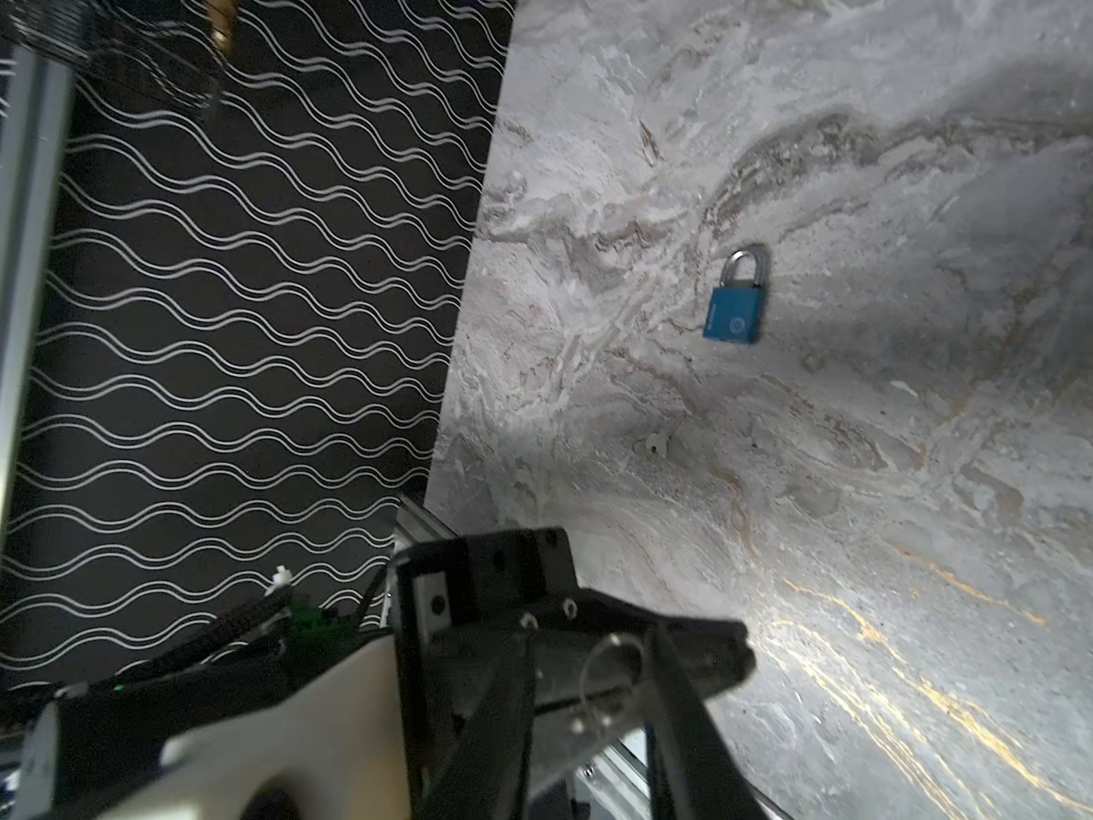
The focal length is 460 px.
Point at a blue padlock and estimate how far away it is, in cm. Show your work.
Pixel: (736, 300)
Edge pixels: (728, 341), (746, 247)
Apparent span = √((746 − 728)² + (341 − 247)²) = 96 px
Actual span ≈ 6.4 cm
Depth = focal length × actual span / apparent span = 460 × 6.4 / 96 = 30.7 cm
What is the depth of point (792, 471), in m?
0.288
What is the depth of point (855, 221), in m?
0.278
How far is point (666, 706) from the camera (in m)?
0.073
